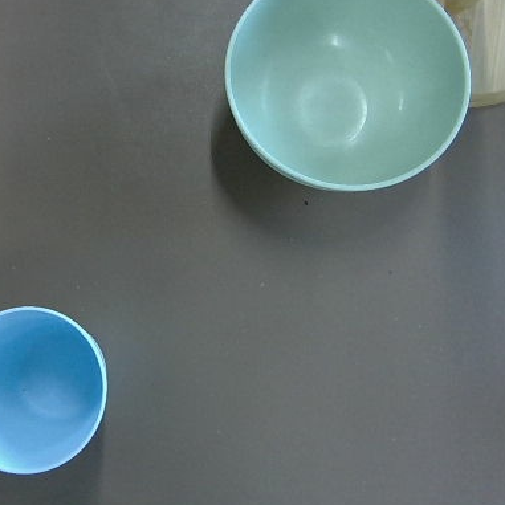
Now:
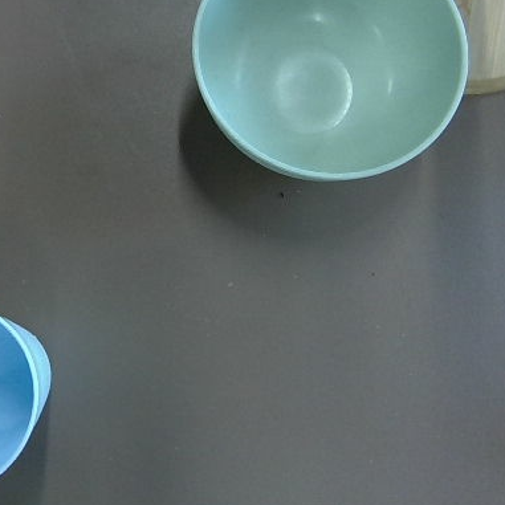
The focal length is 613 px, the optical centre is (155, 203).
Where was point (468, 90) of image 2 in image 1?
[472, 104]
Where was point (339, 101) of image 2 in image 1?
[356, 118]
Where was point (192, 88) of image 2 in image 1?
[223, 109]
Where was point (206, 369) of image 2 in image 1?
[243, 360]
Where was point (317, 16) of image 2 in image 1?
[334, 42]
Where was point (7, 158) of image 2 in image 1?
[58, 177]
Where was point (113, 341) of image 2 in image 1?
[159, 338]
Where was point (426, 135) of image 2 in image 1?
[434, 149]
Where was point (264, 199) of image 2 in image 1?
[290, 207]
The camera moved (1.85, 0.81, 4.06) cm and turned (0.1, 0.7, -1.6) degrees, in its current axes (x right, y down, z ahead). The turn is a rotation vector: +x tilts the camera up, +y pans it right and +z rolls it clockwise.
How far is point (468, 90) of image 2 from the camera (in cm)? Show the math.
Match in image 1: (472, 104)
Lens distortion: small
With the camera's turn undone = (472, 104) rotated by (-0.1, -0.7, 1.6) degrees = (465, 114)
Disparity in y = 114 - 90 = 24 px
Pixels from centre = 114 - 203 = -89 px
Depth = (focal length * move down - pixels from centre * move ahead) / disparity = (613 * 0.81 - (-89) * 4.06) / 24 = (496.53 - (-361.34)) / 24 = 857.87 / 24 = 35.7 cm
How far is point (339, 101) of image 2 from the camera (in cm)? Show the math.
Match in image 1: (356, 118)
Lens distortion: small
With the camera's turn undone = (356, 118) rotated by (-0.1, -0.7, 1.6) degrees = (350, 125)
Disparity in y = 125 - 101 = 24 px
Pixels from centre = 125 - 203 = -78 px
Depth = (focal length * move down - pixels from centre * move ahead) / disparity = (613 * 0.81 - (-78) * 4.06) / 24 = (496.53 - (-316.68)) / 24 = 813.21 / 24 = 33.9 cm
